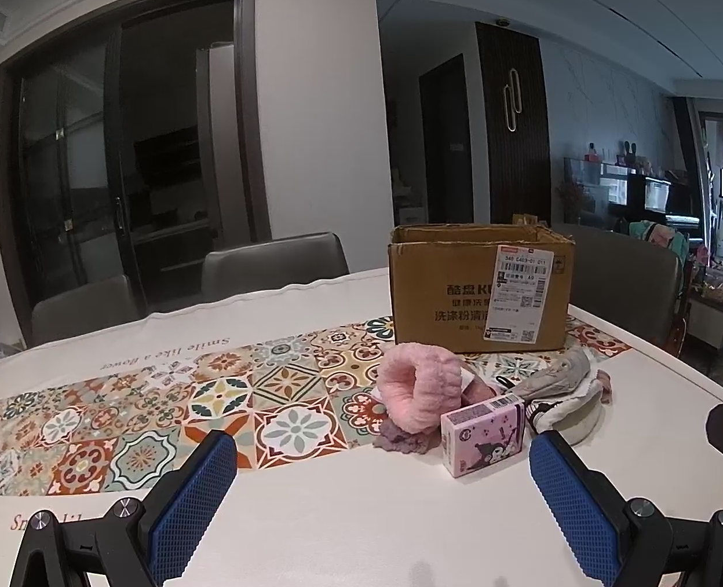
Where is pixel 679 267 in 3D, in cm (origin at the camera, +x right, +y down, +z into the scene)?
(53.1, -6.3, 42.1)

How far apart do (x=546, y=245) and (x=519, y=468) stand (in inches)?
10.27

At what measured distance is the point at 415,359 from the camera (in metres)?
0.289

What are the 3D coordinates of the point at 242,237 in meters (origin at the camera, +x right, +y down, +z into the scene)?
(-0.582, -0.281, 1.669)

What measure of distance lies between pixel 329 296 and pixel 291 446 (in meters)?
0.437

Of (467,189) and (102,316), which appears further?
(467,189)

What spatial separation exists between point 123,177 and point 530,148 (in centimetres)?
290.0

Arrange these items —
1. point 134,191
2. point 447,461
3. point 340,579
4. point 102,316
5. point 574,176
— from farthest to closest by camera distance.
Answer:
point 134,191
point 574,176
point 102,316
point 447,461
point 340,579

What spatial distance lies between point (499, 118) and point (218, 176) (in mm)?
2137

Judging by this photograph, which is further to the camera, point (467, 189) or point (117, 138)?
point (467, 189)

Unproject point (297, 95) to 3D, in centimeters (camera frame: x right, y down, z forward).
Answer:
(-29.8, -90.6, 142.6)

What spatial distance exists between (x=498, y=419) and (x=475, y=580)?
12.8 centimetres

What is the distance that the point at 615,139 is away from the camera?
109.06 inches

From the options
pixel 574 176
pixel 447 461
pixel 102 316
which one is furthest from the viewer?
pixel 574 176

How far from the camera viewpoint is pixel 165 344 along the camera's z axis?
0.592 metres

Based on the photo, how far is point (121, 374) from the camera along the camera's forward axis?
0.490m

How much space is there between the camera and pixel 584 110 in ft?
8.573

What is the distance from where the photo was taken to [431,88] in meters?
3.204

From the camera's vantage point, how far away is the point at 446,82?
2.908m

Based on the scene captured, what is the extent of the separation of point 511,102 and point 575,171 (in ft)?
2.914

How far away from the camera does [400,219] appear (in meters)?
3.845

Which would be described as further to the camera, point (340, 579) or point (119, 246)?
point (119, 246)

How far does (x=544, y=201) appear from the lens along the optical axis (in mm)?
2756
